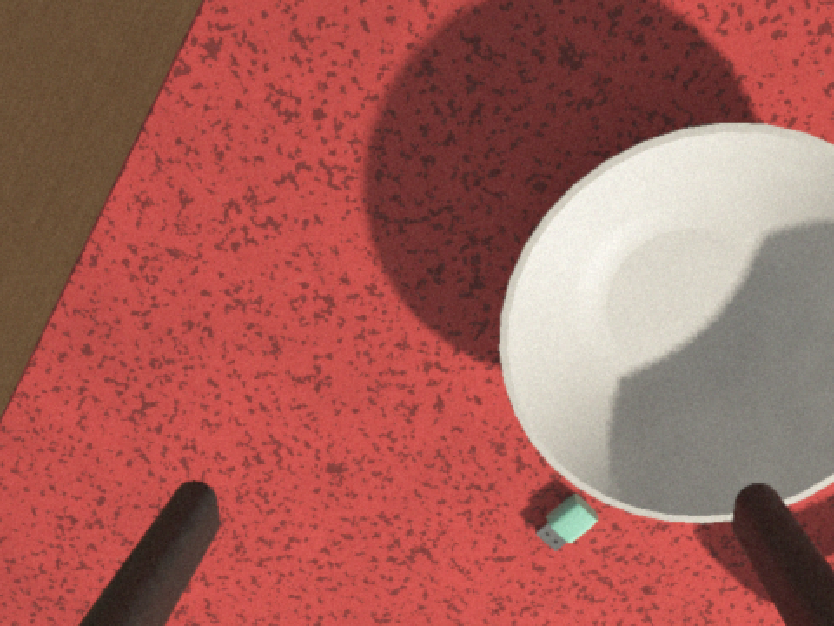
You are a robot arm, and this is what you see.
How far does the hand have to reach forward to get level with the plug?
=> 19.4 cm
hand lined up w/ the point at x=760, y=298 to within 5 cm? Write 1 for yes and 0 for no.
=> 0
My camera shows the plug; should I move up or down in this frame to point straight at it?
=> Down
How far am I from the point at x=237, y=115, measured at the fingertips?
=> 23.2 cm
